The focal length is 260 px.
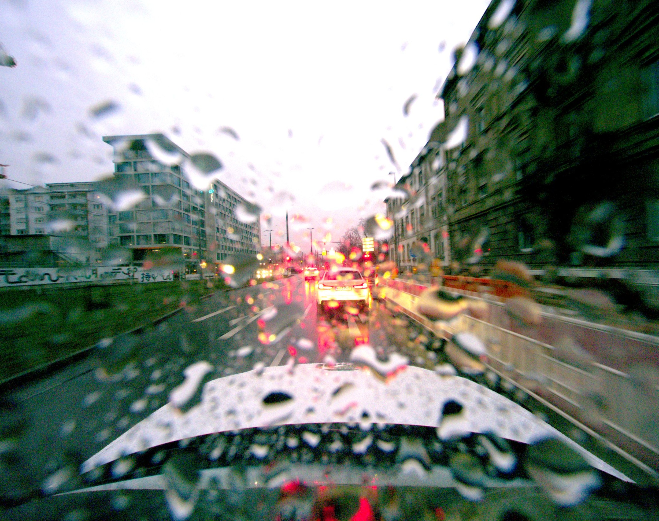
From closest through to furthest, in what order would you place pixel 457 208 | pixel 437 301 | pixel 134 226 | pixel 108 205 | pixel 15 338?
pixel 437 301 < pixel 15 338 < pixel 457 208 < pixel 134 226 < pixel 108 205

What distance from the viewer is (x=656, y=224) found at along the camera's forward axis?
780cm

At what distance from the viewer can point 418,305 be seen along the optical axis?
19.6 ft

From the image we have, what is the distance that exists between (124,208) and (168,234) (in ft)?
41.6

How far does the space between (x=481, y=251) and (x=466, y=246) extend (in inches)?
90.1

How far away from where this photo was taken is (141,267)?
199ft

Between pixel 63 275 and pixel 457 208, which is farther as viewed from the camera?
pixel 63 275

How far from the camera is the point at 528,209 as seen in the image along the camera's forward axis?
12408mm

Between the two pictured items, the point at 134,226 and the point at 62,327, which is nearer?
the point at 62,327

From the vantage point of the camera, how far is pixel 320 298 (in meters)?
8.08

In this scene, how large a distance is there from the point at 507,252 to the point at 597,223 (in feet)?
13.8

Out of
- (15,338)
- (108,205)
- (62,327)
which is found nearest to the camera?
(15,338)

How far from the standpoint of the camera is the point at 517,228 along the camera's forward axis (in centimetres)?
1321

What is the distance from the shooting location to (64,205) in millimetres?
72977

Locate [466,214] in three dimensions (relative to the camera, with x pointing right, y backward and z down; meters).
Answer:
(9.73, -18.27, -3.18)

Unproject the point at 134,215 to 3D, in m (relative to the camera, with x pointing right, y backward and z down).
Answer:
(-49.15, -66.65, -11.07)

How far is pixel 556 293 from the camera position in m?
4.17

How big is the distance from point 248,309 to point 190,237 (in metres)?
75.4

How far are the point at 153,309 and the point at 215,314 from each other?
239 centimetres

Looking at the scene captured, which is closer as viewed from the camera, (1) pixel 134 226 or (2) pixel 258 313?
(2) pixel 258 313

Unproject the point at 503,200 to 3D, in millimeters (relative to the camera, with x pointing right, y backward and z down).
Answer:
(9545, -14140, -3205)

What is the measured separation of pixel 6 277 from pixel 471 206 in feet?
159

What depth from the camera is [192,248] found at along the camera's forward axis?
75327 mm
